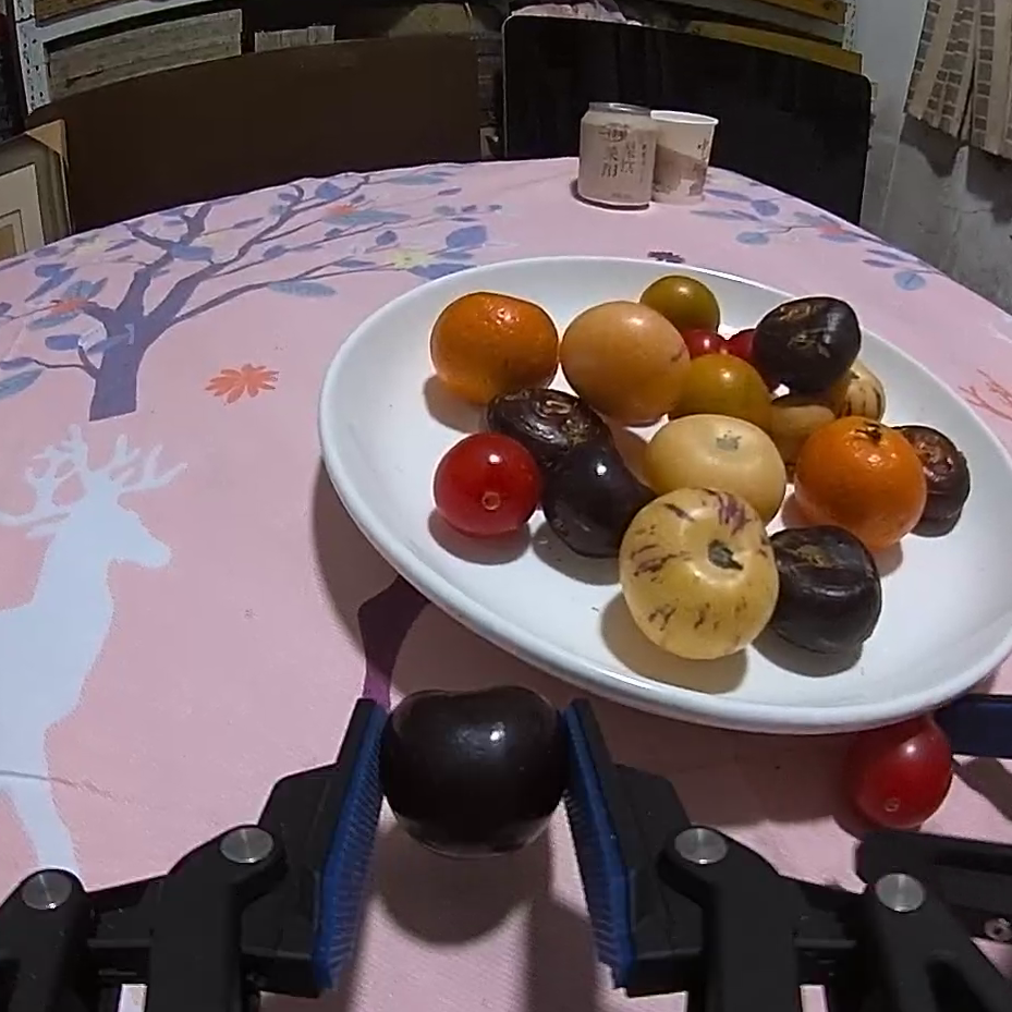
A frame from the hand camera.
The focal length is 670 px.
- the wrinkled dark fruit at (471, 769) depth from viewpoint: 10.8 centimeters.
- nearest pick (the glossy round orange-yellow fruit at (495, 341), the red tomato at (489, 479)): The red tomato.
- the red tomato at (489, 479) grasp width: 2.9 centimeters.
